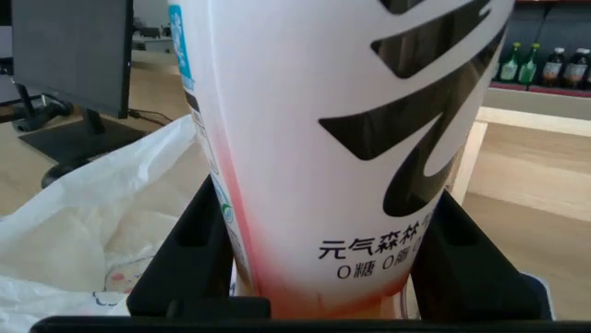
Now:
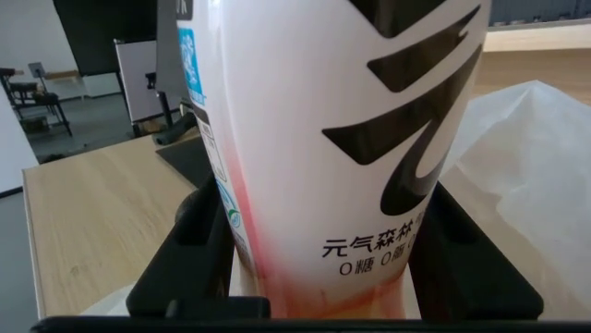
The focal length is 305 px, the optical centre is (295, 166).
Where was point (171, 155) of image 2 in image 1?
[36, 141]
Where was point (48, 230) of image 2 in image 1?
out of view
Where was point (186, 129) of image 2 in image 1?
[51, 118]
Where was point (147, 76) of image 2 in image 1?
[1, 61]
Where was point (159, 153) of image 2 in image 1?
[23, 139]
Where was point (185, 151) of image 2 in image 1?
[48, 137]
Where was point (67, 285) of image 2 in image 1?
out of view
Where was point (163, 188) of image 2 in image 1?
[33, 166]
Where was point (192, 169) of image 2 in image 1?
[59, 152]
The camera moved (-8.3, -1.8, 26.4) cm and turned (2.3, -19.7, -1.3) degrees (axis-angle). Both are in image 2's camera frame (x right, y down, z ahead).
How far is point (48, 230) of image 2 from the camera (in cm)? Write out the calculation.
Same point in image 1: out of view, so can't triangulate
Estimated depth ≈ 39.5 cm
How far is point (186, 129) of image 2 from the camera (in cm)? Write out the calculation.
Same point in image 1: (51, 118)
Lens distortion: small
Corrected for the turn = (51, 118) rotated by (-2.3, 19.7, 1.3) degrees = (192, 134)
Parallax in x = 192 - 186 = 6 px, too small to triangulate
Estimated depth ≈ 69.4 cm
